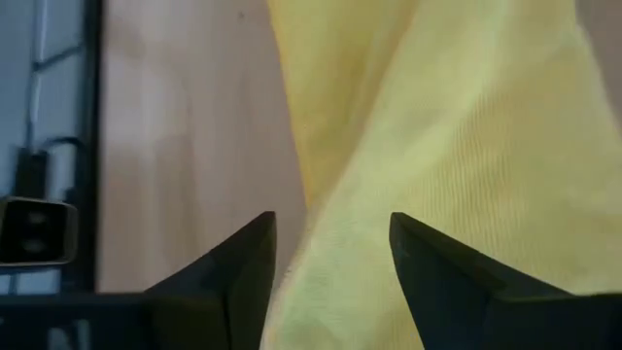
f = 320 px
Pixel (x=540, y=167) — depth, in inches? 5.6 inches
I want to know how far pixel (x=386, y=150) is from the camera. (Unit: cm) 16.6 centimeters
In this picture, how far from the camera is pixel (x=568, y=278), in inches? 5.1 inches
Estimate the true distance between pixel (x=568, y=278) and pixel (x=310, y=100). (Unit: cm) 15.4 centimeters
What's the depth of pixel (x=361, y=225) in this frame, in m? 0.163 meters
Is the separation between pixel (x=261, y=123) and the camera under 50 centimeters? Yes
